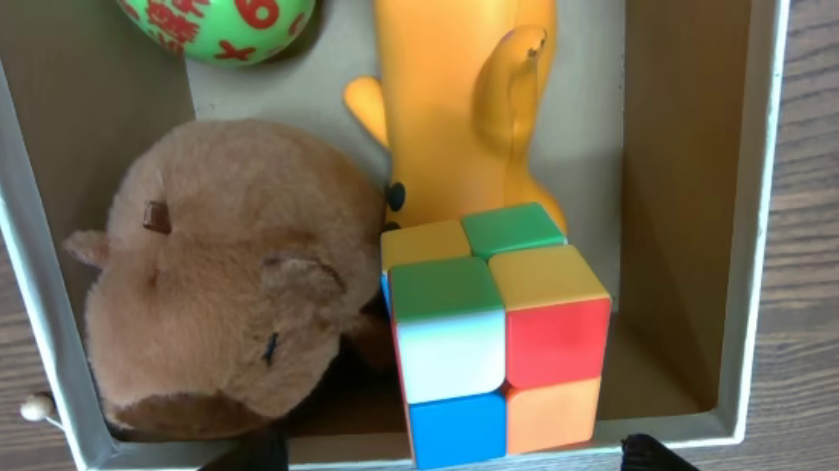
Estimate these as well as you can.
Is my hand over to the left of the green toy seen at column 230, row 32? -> no
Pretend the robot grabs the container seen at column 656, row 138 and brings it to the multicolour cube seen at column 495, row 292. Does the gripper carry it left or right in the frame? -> left
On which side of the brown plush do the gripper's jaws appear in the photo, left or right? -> right
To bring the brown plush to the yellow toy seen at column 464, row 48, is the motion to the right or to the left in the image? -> right
